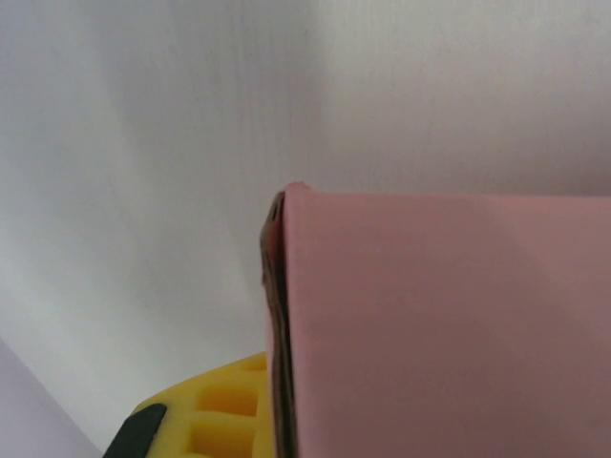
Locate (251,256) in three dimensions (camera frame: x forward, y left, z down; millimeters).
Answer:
(181, 24, 13)

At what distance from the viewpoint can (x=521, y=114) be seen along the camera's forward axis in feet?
0.337

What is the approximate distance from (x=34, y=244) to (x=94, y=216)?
0.294ft

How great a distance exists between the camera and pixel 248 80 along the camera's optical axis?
5.10 inches

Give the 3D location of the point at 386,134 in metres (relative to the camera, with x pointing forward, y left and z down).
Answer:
(0.121, -0.027, -0.031)

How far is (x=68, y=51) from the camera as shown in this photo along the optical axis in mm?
153

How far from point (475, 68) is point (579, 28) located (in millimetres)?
23

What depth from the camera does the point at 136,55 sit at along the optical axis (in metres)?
0.142

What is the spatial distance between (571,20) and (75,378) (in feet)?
1.664

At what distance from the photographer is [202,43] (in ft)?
0.421

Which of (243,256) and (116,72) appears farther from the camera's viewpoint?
(243,256)

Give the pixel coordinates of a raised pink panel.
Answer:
(449,324)

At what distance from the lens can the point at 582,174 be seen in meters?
0.105

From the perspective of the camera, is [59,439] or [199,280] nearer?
[199,280]

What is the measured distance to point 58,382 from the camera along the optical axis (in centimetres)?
45.8

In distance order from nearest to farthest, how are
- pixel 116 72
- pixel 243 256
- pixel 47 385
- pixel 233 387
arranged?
pixel 233 387 → pixel 116 72 → pixel 243 256 → pixel 47 385

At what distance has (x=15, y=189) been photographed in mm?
232

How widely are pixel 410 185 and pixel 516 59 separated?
4.7 cm
